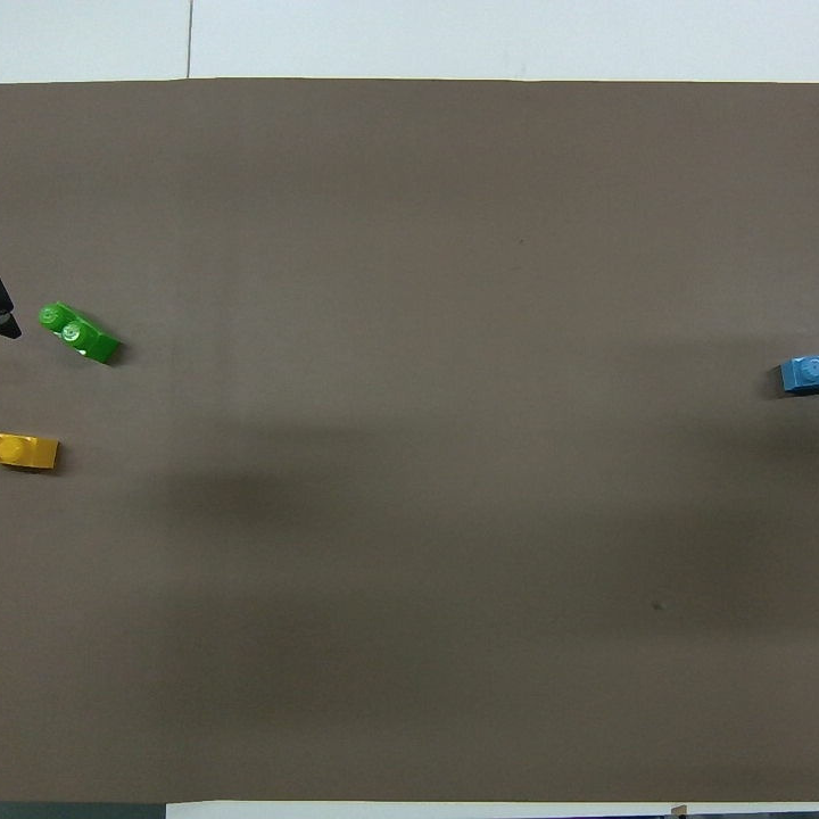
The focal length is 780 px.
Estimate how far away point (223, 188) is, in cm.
88.6
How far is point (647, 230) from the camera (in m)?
0.88
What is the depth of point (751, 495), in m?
0.84
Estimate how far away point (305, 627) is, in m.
0.84
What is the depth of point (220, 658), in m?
0.83
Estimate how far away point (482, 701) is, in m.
0.82
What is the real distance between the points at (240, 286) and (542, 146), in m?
0.38
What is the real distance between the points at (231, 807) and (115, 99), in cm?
79.6
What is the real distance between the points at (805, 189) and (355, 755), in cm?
79.2
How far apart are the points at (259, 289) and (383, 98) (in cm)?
26.1
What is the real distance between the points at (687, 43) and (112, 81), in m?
0.67
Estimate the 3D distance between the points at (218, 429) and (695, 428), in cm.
52.2
